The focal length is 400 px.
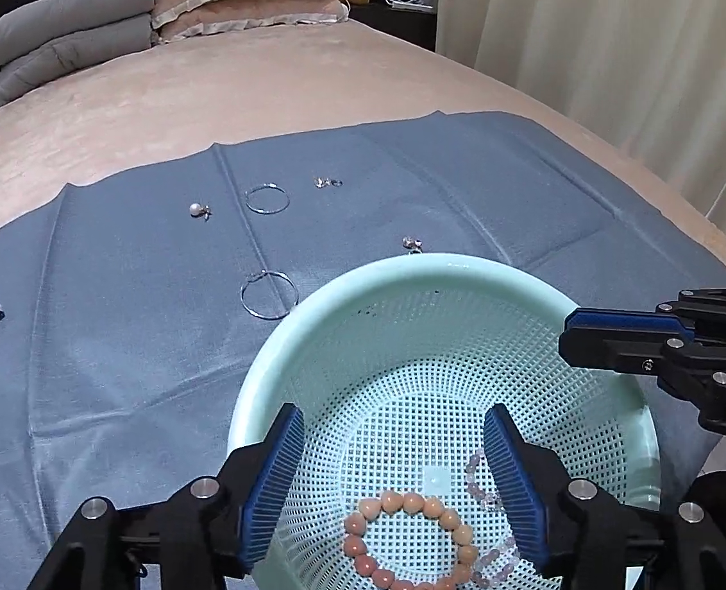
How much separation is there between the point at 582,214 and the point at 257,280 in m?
0.366

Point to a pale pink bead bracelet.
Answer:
(489,495)

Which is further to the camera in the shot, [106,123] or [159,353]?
[106,123]

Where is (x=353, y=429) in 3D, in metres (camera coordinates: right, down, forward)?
(-0.006, 0.077, 0.218)

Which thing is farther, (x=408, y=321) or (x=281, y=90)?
(x=281, y=90)

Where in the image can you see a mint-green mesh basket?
(444, 280)

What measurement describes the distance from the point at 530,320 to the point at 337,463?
0.440 ft

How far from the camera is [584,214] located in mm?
409

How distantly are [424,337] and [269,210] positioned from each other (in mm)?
210

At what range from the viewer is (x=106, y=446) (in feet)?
0.644

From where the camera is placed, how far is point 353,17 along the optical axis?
1364mm

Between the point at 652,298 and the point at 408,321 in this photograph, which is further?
the point at 652,298

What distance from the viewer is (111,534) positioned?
0.058 m

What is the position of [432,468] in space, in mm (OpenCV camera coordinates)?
(39, 99, 209)

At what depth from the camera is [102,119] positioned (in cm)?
52.8

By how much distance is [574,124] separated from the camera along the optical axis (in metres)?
0.680

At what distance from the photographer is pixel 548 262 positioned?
34.5 centimetres

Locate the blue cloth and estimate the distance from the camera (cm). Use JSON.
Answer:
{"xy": [92, 345], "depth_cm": 24.2}

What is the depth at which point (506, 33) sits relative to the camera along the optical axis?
3.895ft

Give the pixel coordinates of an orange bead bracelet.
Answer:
[409, 544]

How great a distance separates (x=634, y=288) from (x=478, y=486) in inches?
10.69
